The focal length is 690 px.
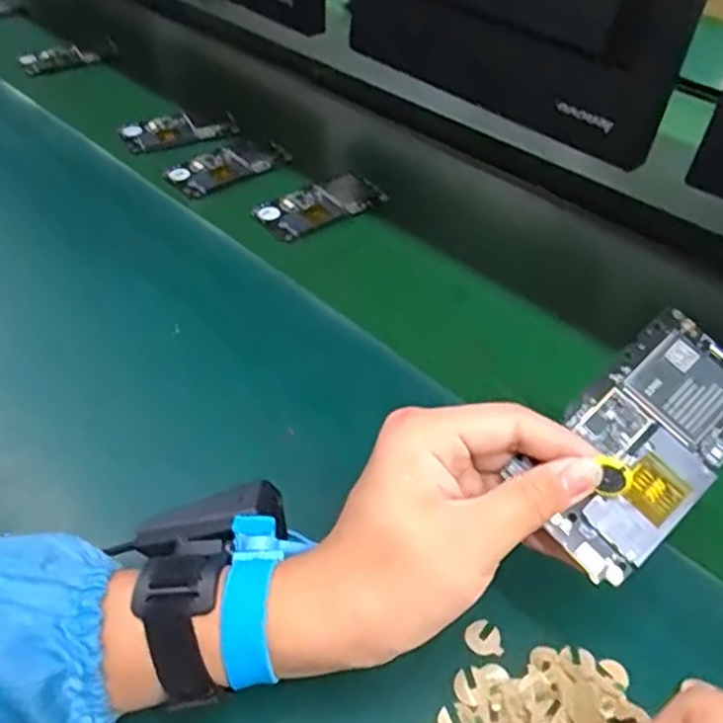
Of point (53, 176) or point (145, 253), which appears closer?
point (145, 253)

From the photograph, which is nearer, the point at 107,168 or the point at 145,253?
the point at 145,253

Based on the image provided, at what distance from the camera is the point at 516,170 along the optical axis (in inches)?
29.59

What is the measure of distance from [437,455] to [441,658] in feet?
0.421

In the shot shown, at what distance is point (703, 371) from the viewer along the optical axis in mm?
327

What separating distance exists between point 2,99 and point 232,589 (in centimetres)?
65.4

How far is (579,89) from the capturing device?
0.613 m

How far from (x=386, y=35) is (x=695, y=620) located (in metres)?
0.666

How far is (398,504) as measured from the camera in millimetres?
280

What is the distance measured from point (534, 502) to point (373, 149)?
0.616 metres

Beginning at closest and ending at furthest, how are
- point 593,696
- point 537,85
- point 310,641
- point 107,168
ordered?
point 310,641, point 593,696, point 107,168, point 537,85

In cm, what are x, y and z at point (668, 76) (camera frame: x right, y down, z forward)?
(25.6, -23.8, 57.8)

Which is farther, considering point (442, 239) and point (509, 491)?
point (442, 239)

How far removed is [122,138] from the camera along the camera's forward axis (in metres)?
0.746

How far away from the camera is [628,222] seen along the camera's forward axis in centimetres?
70.6

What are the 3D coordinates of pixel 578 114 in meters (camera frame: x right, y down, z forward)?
(0.196, -0.223, 0.626)

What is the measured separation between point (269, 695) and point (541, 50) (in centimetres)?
57.0

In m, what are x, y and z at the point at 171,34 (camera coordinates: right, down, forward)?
(-0.276, -0.476, 1.008)

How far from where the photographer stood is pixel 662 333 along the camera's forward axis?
33.3 cm

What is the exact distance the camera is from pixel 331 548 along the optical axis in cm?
29.0

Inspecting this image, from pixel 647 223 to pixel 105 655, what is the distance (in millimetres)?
623

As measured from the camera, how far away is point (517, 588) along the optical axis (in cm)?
37.7

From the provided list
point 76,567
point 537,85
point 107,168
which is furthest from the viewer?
point 537,85
